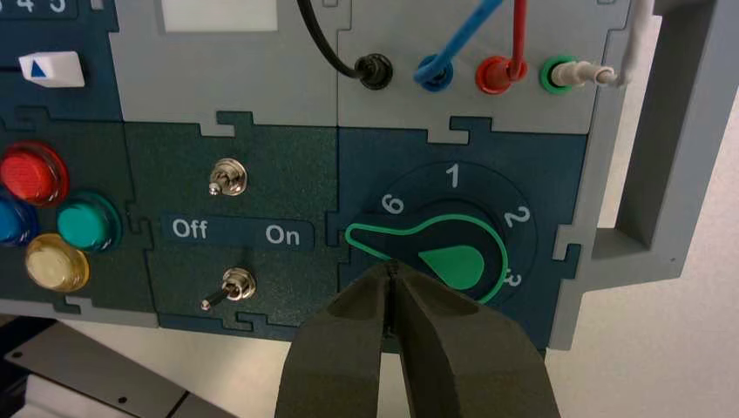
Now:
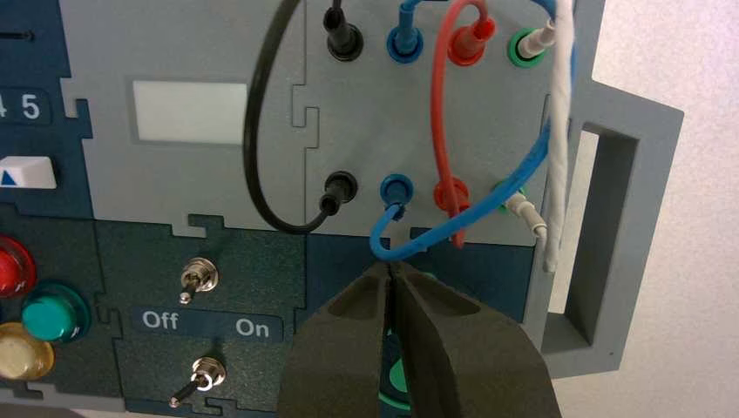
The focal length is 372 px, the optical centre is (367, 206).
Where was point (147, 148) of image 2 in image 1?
[173, 40]
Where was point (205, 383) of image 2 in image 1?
[235, 293]
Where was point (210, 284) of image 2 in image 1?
[239, 187]
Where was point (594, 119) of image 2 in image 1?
out of view
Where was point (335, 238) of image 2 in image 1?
[368, 133]
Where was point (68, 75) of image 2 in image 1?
out of view
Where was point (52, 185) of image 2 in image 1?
[81, 82]
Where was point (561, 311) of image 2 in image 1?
[612, 225]
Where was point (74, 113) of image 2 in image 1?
[100, 5]
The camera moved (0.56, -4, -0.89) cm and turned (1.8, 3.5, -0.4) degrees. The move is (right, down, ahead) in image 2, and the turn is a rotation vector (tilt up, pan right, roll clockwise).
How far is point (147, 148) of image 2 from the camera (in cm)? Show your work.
Same point in image 1: (173, 40)
Lens distortion: small
With the camera's turn undone = (173, 40) rotated by (-1.8, -3.5, 0.4) degrees = (147, 47)
Shift in y = 47 - 148 = -101 px
Pixels from centre = 47 - 206 = -159 px
Depth = (focal length · move down - pixels from centre · move ahead) / shift = (372 · (-4) - (-159) · (-0.89)) / (-101) = (-1488 - 141.51) / (-101) = -1629.51 / (-101) = 16.1 cm
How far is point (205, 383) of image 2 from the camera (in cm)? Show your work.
Same point in image 1: (235, 293)
Lens distortion: small
With the camera's turn undone = (235, 293) rotated by (-1.8, -3.5, 0.4) degrees = (207, 307)
Shift in y = 307 - 383 = -76 px
Pixels from centre = 307 - 206 = 101 px
Depth = (focal length · move down - pixels from centre · move ahead) / shift = (372 · (-4) - 101 · (-0.89)) / (-76) = (-1488 - (-89.89)) / (-76) = -1398.11 / (-76) = 18.4 cm
